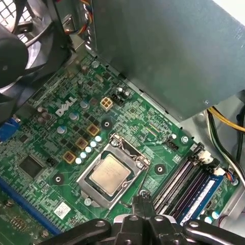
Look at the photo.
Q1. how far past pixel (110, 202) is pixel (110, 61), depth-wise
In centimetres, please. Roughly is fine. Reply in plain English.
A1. Something like 3 cm.

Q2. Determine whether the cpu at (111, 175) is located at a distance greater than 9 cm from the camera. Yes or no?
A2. yes

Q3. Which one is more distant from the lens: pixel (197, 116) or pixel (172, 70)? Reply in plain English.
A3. Pixel (197, 116) sits farther back.

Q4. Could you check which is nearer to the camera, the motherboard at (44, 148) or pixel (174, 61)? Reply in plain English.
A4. pixel (174, 61)

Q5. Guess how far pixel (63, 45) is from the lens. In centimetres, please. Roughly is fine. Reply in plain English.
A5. The camera is 16 cm from pixel (63, 45).

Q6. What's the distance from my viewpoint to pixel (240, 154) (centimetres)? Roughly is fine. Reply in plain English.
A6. It's roughly 23 cm from the lens.

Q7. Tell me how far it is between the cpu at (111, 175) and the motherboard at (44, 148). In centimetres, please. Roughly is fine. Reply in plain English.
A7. They're about 8 cm apart.

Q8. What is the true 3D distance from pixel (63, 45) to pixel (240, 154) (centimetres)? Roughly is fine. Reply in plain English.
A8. The distance is about 22 cm.

